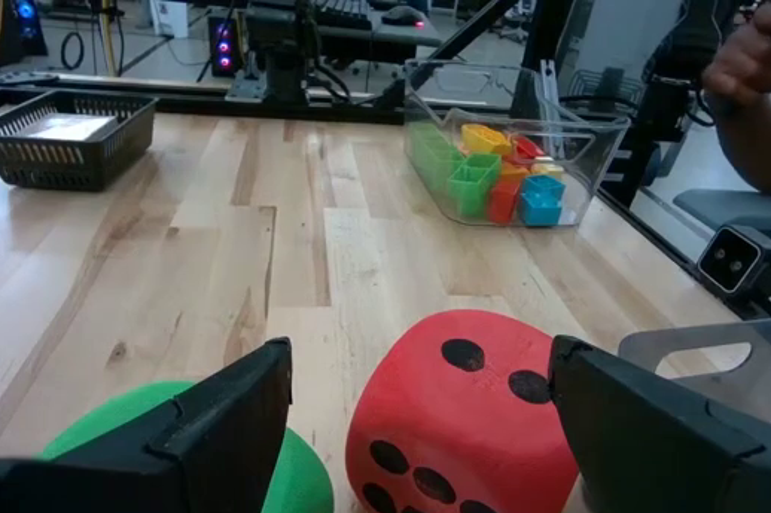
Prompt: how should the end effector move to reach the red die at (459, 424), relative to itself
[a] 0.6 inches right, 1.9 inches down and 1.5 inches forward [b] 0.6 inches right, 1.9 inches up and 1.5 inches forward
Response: a

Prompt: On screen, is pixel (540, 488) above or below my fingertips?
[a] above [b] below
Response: b

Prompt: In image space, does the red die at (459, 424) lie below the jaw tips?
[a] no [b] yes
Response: b

